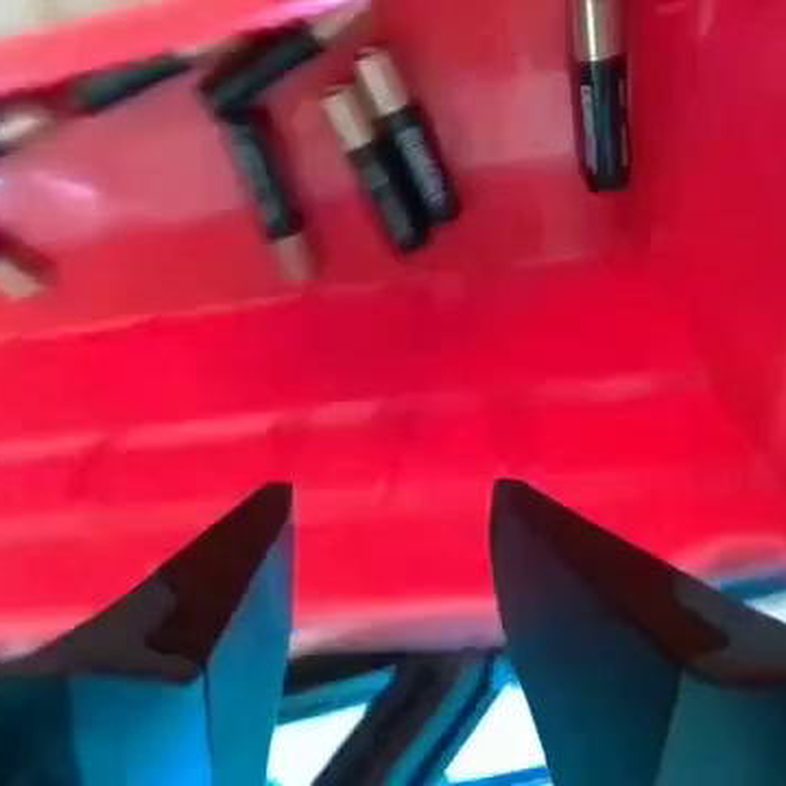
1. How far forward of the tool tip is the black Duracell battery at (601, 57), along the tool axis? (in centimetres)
approximately 6.5 cm
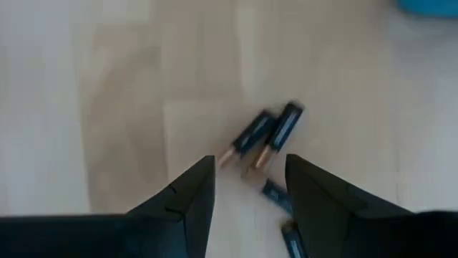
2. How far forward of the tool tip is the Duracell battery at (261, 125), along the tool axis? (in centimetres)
approximately 3.0 cm
